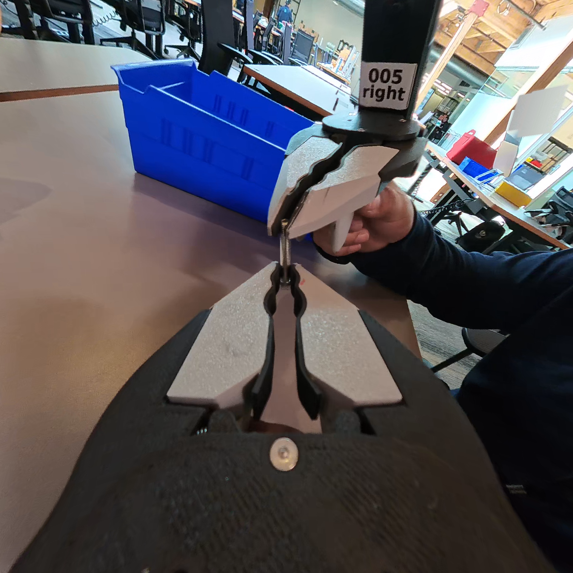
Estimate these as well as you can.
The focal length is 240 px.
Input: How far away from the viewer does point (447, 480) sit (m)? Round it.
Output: roughly 0.05 m
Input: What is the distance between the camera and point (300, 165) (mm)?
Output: roughly 145 mm
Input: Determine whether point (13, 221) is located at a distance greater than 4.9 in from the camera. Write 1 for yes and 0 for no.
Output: 1
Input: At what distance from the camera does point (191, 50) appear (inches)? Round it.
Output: roughly 140 in
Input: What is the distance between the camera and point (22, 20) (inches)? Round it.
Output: roughly 20 in
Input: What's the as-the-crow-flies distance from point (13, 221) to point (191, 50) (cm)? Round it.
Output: roughly 495 cm
